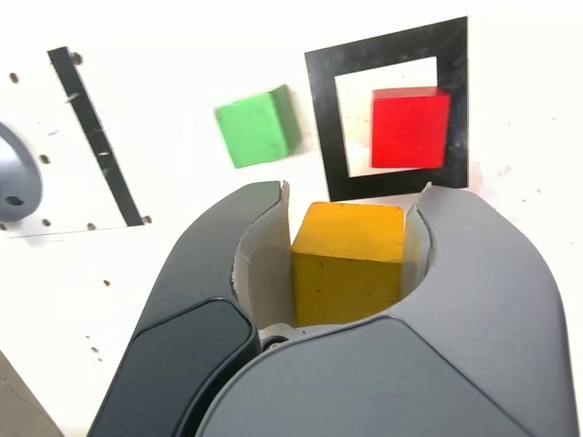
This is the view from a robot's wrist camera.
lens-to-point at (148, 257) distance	34 cm
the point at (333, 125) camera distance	25 cm
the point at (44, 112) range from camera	29 cm
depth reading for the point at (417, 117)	19 cm
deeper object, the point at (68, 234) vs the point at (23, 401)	the point at (23, 401)
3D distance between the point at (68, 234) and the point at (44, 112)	12 cm
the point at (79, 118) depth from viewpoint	29 cm
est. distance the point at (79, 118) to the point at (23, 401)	262 cm
